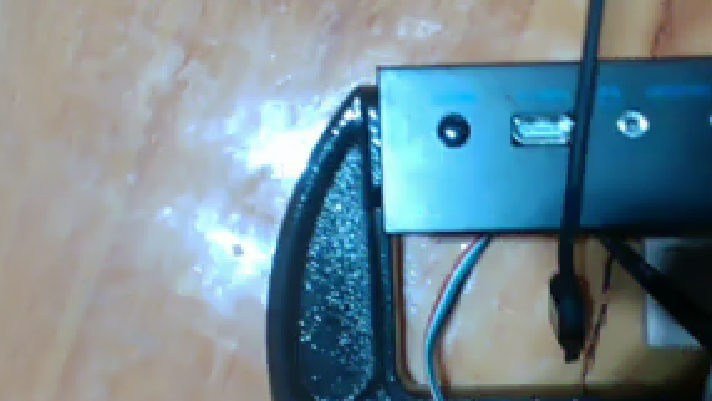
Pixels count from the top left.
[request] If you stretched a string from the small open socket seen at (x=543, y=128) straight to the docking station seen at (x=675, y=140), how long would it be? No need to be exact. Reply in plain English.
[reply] It's about 3 centimetres.
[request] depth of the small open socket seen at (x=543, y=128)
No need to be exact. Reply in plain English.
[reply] The small open socket seen at (x=543, y=128) sits about 28 centimetres away.
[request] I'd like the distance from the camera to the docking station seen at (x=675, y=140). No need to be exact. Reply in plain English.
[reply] About 28 centimetres from the camera.
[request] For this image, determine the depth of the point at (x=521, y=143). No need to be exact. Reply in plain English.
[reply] The depth is 28 centimetres.
